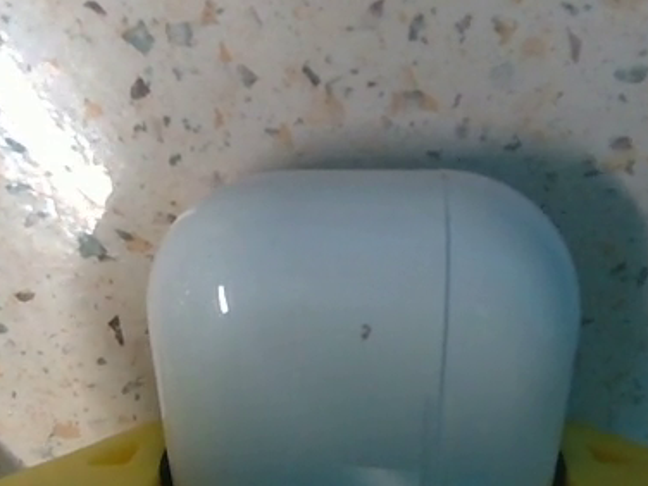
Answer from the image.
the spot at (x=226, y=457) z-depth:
7.0 cm
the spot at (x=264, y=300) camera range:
6.3 cm
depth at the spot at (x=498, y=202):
6.6 cm
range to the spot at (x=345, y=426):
6.7 cm
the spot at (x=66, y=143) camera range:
7.7 cm
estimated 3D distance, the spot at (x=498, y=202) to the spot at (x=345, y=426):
2.7 cm
